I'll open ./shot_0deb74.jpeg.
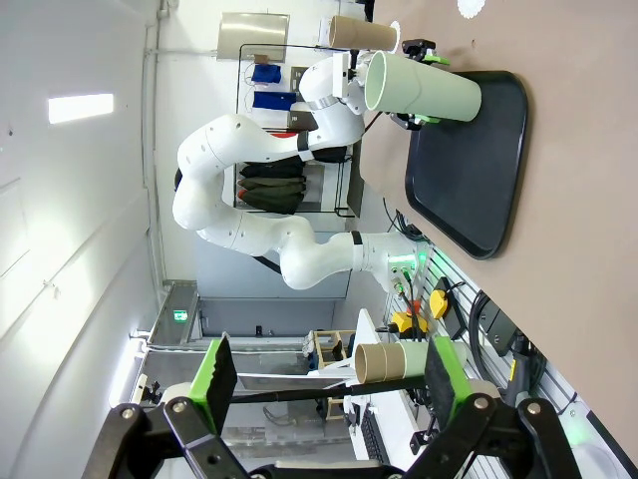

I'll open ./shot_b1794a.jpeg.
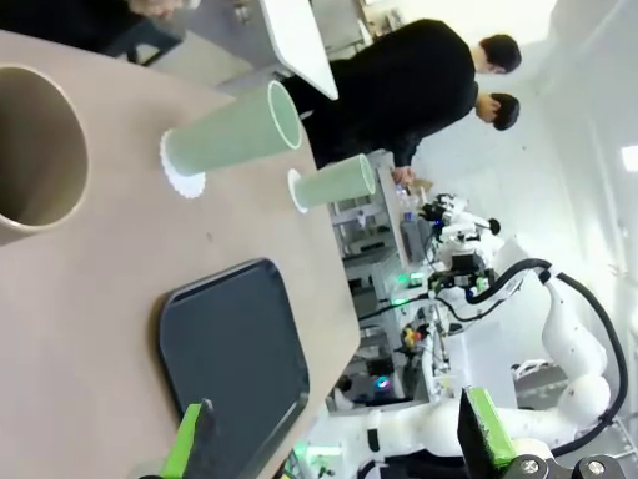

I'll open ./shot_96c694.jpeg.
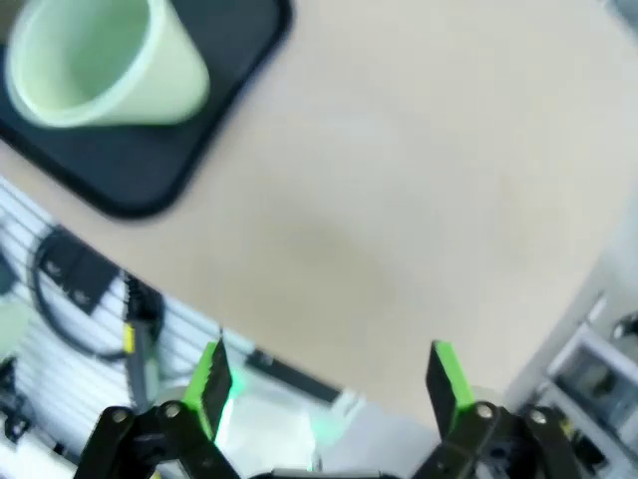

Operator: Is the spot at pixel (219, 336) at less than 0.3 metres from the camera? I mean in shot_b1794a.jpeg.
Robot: No.
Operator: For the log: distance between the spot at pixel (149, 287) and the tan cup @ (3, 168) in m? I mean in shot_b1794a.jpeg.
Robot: It's about 0.26 metres.
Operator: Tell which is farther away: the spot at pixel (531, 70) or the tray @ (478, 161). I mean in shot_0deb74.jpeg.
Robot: The tray @ (478, 161), it's more distant.
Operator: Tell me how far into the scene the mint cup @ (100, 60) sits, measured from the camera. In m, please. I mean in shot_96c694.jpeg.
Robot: The mint cup @ (100, 60) sits about 0.19 metres away.
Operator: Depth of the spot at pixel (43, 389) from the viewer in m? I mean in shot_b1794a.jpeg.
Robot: I'd estimate 0.31 metres.
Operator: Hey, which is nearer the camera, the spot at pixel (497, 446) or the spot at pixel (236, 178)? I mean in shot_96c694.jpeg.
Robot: Going with the spot at pixel (497, 446).
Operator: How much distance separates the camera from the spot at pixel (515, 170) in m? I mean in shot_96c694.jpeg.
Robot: Roughly 0.32 metres from the viewpoint.
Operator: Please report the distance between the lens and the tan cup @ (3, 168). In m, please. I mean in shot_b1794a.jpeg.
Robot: 0.23 metres.
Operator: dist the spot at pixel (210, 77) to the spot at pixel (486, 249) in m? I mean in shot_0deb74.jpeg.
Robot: Somewhere around 4.16 metres.
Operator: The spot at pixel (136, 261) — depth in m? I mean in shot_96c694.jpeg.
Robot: Somewhere near 0.30 metres.
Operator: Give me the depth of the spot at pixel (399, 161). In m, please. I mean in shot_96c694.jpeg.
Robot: Roughly 0.31 metres from the viewpoint.
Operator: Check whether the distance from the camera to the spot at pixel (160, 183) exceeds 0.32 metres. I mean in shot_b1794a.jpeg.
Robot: Yes.
